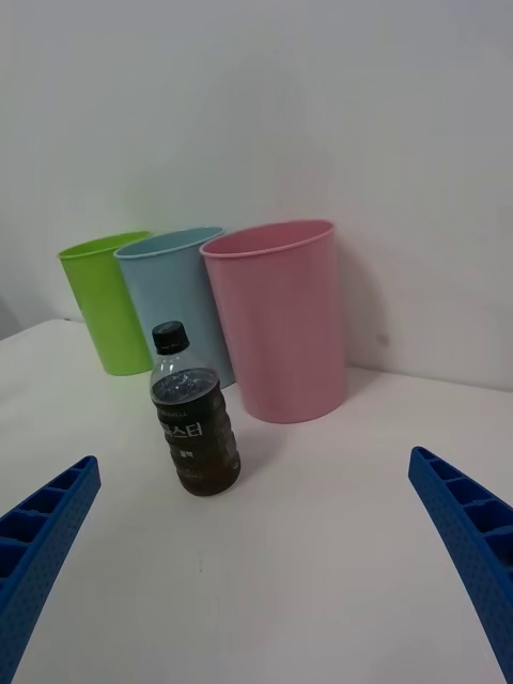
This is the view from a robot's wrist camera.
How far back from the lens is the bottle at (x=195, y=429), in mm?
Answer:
399 millimeters
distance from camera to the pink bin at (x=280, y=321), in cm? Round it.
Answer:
47 centimeters
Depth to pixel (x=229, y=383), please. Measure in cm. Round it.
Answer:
65 centimeters
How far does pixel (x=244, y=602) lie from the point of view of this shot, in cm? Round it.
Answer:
33 centimeters
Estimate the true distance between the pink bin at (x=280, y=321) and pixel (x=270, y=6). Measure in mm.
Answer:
363 millimeters
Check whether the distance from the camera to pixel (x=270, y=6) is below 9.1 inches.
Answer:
no
